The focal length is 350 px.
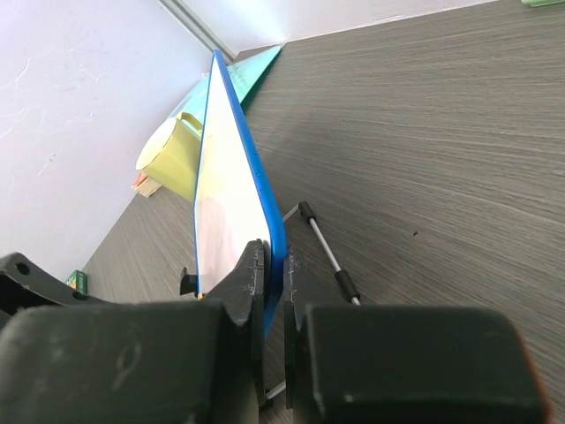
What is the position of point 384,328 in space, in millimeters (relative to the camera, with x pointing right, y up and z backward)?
(11, -12, -37)

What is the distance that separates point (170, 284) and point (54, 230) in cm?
47.7

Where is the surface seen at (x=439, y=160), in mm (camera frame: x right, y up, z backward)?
(124, 41, -275)

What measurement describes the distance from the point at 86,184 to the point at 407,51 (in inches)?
28.04

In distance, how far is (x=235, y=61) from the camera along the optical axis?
782mm

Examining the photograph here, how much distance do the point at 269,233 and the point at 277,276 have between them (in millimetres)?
17

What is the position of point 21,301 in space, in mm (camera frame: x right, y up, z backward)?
(-138, -47, -180)

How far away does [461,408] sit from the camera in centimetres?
3.2

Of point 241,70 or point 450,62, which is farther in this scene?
point 241,70

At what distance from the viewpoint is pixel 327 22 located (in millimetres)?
511

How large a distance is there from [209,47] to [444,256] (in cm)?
75.6

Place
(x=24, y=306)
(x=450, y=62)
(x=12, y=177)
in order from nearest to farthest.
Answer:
(x=24, y=306)
(x=450, y=62)
(x=12, y=177)

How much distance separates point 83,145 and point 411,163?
0.718 m

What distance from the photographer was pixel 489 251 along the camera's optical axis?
0.215 meters

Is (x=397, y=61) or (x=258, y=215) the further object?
(x=397, y=61)

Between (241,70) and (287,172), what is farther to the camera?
(241,70)

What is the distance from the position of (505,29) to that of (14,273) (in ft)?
1.314

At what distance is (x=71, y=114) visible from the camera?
28.38 inches

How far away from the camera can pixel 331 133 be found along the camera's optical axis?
1.281ft

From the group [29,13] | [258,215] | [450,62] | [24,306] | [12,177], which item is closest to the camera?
[258,215]

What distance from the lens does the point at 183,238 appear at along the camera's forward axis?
506 mm

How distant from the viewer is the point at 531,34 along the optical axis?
0.277m

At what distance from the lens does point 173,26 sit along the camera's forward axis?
77.4 cm
